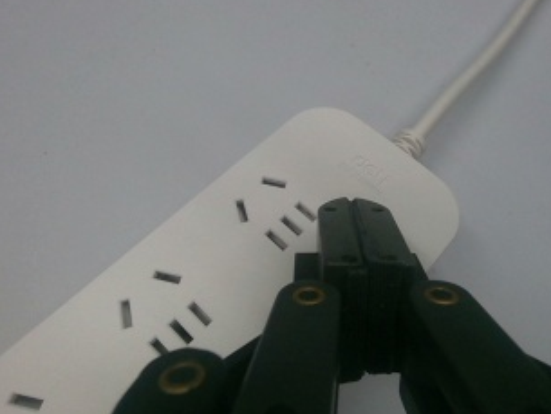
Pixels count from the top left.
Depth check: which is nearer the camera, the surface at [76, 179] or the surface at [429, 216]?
The surface at [429, 216].
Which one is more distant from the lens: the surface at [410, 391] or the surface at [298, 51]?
The surface at [298, 51].
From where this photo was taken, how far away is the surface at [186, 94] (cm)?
About 18.0 cm.
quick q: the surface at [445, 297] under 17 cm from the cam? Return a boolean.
True
